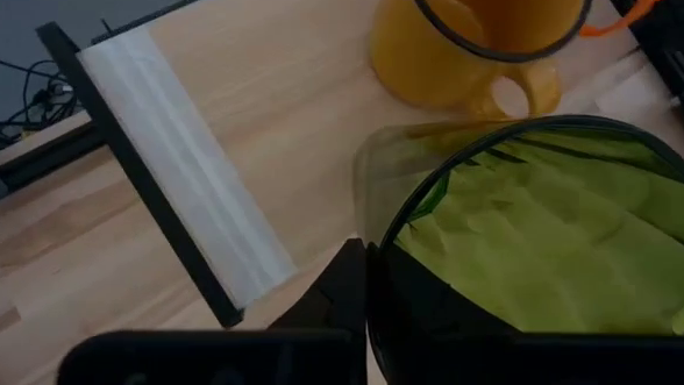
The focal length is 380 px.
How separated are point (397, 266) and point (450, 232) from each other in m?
0.068

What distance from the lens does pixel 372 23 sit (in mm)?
277

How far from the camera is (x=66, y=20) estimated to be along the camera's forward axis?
3.819 feet

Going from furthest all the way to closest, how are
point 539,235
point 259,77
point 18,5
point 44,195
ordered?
point 18,5 → point 44,195 → point 259,77 → point 539,235

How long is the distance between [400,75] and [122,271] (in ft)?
1.031

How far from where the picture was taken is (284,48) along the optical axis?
26.7 centimetres

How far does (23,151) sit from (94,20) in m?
1.088

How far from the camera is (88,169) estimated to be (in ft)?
1.207

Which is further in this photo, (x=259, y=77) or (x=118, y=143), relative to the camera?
(x=259, y=77)

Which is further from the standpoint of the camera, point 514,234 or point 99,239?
point 99,239

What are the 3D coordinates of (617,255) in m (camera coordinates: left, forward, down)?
(-0.096, 0.130, 0.022)

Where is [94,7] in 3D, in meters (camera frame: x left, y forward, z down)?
(0.789, 1.190, -0.590)

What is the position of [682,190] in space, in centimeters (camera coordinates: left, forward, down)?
(-10.6, 11.7, -0.1)

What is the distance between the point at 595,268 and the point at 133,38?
0.948 ft

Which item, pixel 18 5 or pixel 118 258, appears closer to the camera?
pixel 118 258

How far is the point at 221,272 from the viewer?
0.780 feet

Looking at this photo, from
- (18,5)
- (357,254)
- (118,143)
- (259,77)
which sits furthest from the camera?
(18,5)

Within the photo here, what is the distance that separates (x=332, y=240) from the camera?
0.255 m

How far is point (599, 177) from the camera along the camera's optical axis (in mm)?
130

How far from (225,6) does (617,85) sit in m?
0.525

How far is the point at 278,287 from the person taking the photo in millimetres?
244

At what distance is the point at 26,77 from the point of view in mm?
1071

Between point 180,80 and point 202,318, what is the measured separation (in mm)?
232
